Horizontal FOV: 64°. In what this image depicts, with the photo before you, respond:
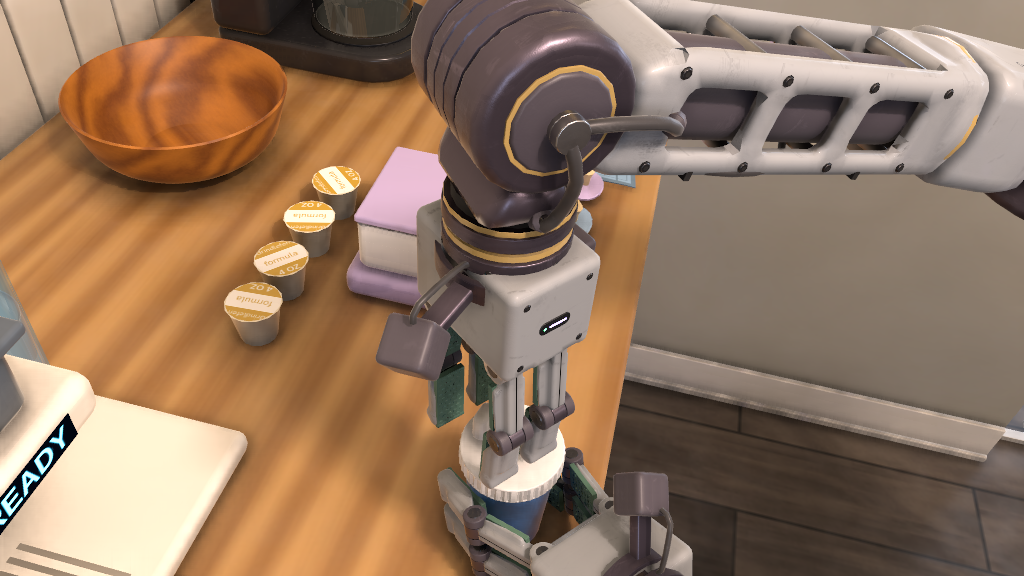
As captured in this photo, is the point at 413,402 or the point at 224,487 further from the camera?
the point at 413,402

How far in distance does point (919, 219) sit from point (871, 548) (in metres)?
0.59

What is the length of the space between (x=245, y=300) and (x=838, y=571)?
1187mm

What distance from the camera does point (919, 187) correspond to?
4.223 feet

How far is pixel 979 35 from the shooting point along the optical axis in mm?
1117

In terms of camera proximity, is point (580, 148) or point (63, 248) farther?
point (63, 248)

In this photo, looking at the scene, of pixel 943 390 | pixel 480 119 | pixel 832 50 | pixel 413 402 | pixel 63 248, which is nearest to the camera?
pixel 480 119

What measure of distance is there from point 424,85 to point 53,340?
0.51m

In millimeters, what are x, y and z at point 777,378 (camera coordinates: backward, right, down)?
(-1622, 521, 178)

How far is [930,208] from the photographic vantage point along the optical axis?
1307 mm

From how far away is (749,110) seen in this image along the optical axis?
0.38 meters

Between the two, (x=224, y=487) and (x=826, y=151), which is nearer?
(x=826, y=151)

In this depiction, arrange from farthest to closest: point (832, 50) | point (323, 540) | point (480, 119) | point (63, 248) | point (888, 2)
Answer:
point (888, 2) → point (63, 248) → point (323, 540) → point (832, 50) → point (480, 119)

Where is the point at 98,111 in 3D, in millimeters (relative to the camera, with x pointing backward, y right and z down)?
(-876, -438, -187)

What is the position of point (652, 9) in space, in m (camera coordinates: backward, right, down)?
(-0.380, 0.065, -0.128)

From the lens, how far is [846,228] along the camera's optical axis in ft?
4.49

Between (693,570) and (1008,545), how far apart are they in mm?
596

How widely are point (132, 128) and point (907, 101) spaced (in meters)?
0.78

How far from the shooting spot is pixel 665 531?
0.50m

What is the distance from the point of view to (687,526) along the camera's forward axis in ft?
4.85

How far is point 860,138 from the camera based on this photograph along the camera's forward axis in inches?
17.26

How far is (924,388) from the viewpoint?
1.56m

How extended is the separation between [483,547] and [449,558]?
0.162ft
